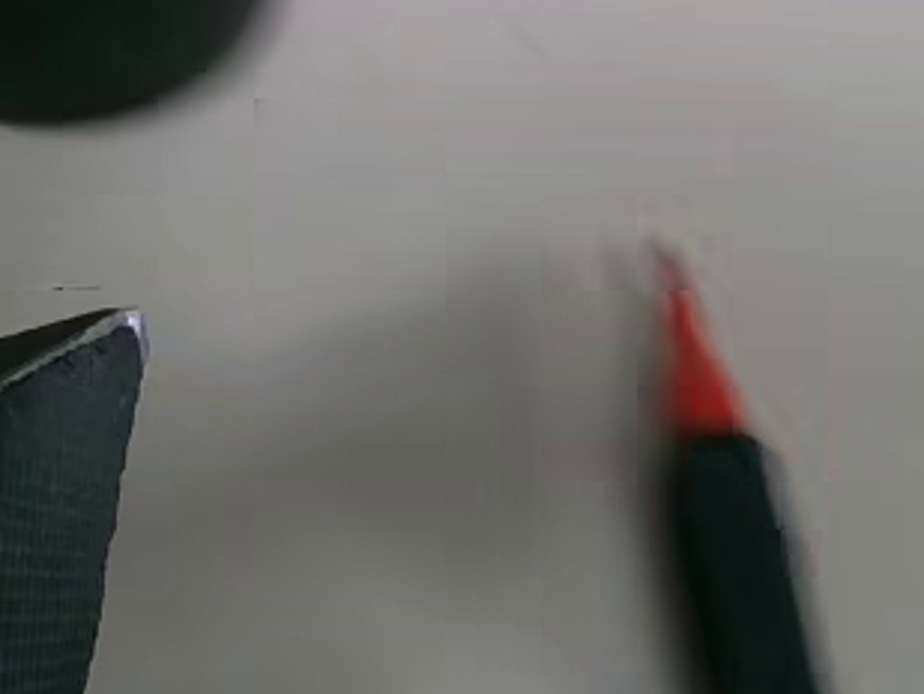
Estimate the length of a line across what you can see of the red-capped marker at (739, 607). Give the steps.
Actual size ≈ 1.4 cm
Opposite edges: (681, 621), (800, 593)
Size in the image = √((800 − 681)² + (621 − 593)²) = 122 px
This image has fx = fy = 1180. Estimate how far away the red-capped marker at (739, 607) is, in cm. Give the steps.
Depth = focal length × actual size / size in the image = 1180 × 1.4 / 122 = 13.5 cm
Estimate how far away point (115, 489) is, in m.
0.094
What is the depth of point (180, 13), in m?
0.156
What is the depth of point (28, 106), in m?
0.158
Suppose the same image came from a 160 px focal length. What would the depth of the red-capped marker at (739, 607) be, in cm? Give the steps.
Depth = focal length × actual size / size in the image = 160 × 1.4 / 122 = 1.8 cm
